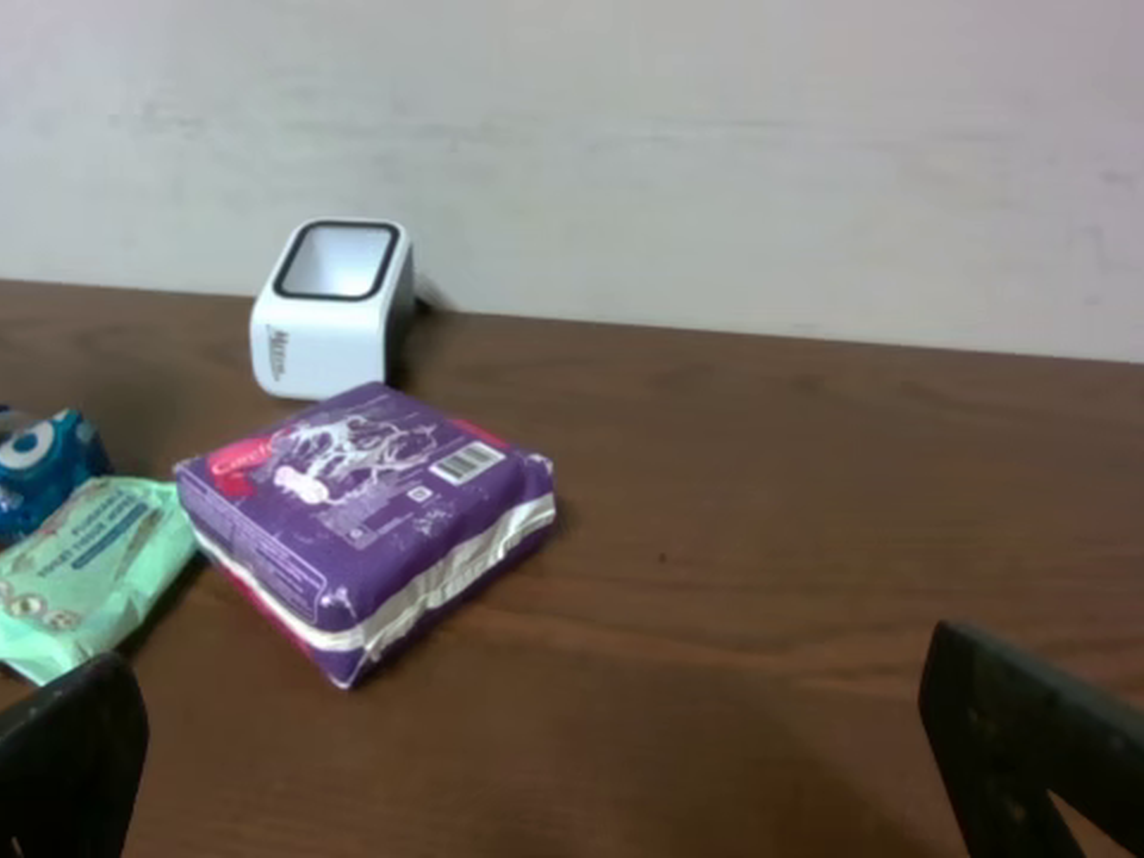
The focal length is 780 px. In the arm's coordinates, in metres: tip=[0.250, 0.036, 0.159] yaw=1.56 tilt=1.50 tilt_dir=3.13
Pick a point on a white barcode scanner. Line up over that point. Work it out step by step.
White barcode scanner: at (332, 318)
Spot straight below the gripper: below the image
Error right in the image ≈ -0.111 m
Error up in the image ≈ 0.375 m
Image right, in the arm's axes = (cos(yaw), sin(yaw)) = (cos(1.56), sin(1.56)) = (0.011, 1.000)
Image up, in the arm's axes = (-sin(yaw), cos(yaw)) = (-1.000, 0.011)
Move = error right × image right + error up × image up = -0.111 × (0.011, 1.000) + 0.375 × (-1.000, 0.011) = (-0.376, -0.107) m
New position = tip + move = (0.250, 0.036) + (-0.376, -0.107) = (-0.126, -0.071) m
Length of the move = √((-0.376)² + (-0.107)²) = 0.391 m
Lined up before moving (within 0.02 m)? 0.391 ≥ 0.02, so no
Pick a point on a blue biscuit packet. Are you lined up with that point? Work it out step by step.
Blue biscuit packet: at (3, 475)
Spot straight below the gripper: below the image
Error right in the image ≈ -0.227 m
Error up in the image ≈ 0.222 m
Image right, in the arm's axes = (cos(yaw), sin(yaw)) = (cos(1.56), sin(1.56)) = (0.011, 1.000)
Image up, in the arm's axes = (-sin(yaw), cos(yaw)) = (-1.000, 0.011)
Move = error right × image right + error up × image up = -0.227 × (0.011, 1.000) + 0.222 × (-1.000, 0.011) = (-0.224, -0.225) m
New position = tip + move = (0.250, 0.036) + (-0.224, -0.225) = (0.026, -0.189) m
Length of the move = √((-0.224)² + (-0.225)²) = 0.317 m
Lined up (within 0.02 m)? 0.317 ≥ 0.02, so no
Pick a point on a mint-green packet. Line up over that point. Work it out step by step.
Mint-green packet: at (60, 597)
Spot straight below the gripper: below the image
Error right in the image ≈ -0.181 m
Error up in the image ≈ 0.169 m
Image right, in the arm's axes = (cos(yaw), sin(yaw)) = (cos(1.56), sin(1.56)) = (0.011, 1.000)
Image up, in the arm's axes = (-sin(yaw), cos(yaw)) = (-1.000, 0.011)
Move = error right × image right + error up × image up = -0.181 × (0.011, 1.000) + 0.169 × (-1.000, 0.011) = (-0.171, -0.179) m
New position = tip + move = (0.250, 0.036) + (-0.171, -0.179) = (0.079, -0.143) m
Length of the move = √((-0.171)² + (-0.179)²) = 0.248 m
Lined up before moving (within 0.02 m)? 0.248 ≥ 0.02, so no
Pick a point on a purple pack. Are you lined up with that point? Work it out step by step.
Purple pack: at (368, 508)
Spot straight below the gripper: below the image
Error right in the image ≈ -0.058 m
Error up in the image ≈ 0.188 m
Image right, in the arm's axes = (cos(yaw), sin(yaw)) = (cos(1.56), sin(1.56)) = (0.011, 1.000)
Image up, in the arm's axes = (-sin(yaw), cos(yaw)) = (-1.000, 0.011)
Move = error right × image right + error up × image up = -0.058 × (0.011, 1.000) + 0.188 × (-1.000, 0.011) = (-0.189, -0.056) m
New position = tip + move = (0.250, 0.036) + (-0.189, -0.056) = (0.061, -0.020) m
Length of the move = √((-0.189)² + (-0.056)²) = 0.197 m
Lined up (within 0.02 m)? 0.197 ≥ 0.02, so no
